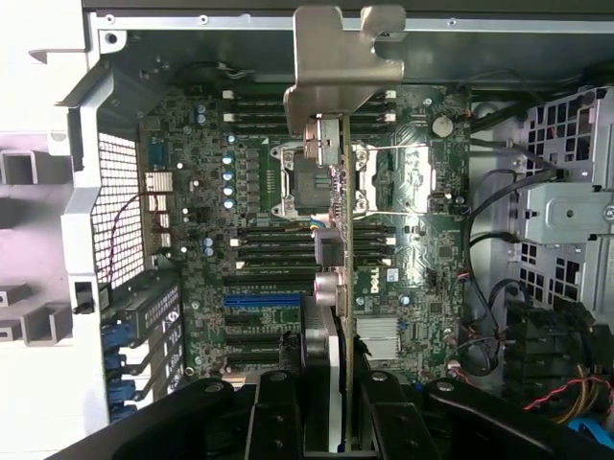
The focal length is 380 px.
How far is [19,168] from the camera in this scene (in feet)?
1.104

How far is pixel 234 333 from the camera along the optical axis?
38.0 cm

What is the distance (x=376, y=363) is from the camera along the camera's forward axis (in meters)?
0.386

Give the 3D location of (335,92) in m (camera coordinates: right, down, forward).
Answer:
(0.008, -0.038, 0.101)

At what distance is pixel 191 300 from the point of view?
0.375m

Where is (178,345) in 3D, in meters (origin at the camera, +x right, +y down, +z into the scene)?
(-0.124, 0.108, 0.366)

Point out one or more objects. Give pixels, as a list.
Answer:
- gpu [332, 249]

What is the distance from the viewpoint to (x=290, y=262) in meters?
0.370

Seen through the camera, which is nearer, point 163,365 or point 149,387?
point 149,387

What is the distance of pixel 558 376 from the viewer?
0.318m

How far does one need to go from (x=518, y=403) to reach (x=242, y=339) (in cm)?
26.0

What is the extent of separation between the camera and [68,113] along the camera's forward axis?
22.0 centimetres

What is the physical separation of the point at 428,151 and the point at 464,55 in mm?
78

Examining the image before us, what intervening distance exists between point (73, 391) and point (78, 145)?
30.4 centimetres

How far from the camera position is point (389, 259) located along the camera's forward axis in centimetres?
36.1

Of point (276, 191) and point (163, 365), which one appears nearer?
point (163, 365)

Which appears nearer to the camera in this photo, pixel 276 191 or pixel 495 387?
pixel 276 191

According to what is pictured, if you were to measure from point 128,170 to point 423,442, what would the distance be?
0.969 feet
